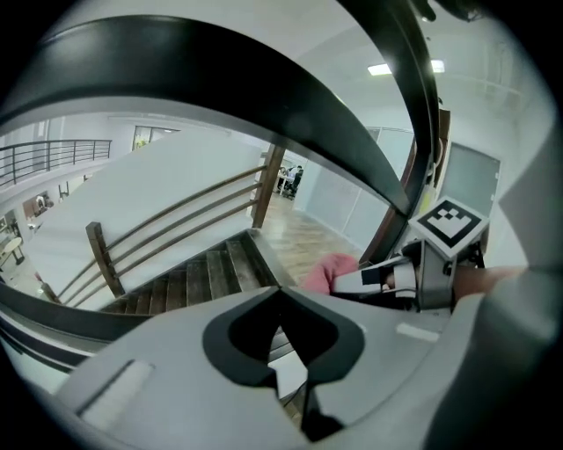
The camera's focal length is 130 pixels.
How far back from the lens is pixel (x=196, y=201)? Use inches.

47.2

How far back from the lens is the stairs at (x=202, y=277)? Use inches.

45.8

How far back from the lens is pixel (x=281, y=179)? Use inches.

185.9

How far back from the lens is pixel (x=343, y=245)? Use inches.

78.3

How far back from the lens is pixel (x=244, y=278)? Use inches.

40.8

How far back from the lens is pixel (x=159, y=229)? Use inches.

43.5

